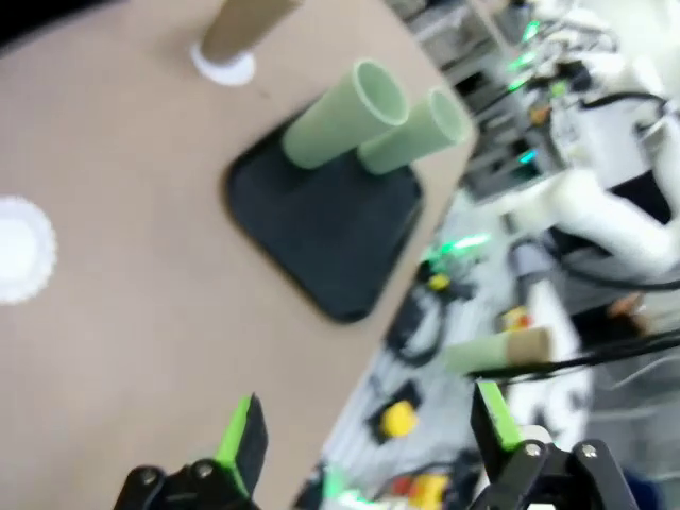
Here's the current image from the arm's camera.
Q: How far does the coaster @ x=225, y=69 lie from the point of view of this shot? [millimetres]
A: 470
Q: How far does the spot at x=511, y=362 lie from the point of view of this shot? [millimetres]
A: 705
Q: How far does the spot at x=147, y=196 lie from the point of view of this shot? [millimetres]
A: 371
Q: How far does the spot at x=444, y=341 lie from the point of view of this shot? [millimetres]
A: 867
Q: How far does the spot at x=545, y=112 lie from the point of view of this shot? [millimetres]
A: 2081
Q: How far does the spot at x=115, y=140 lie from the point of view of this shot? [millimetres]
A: 355
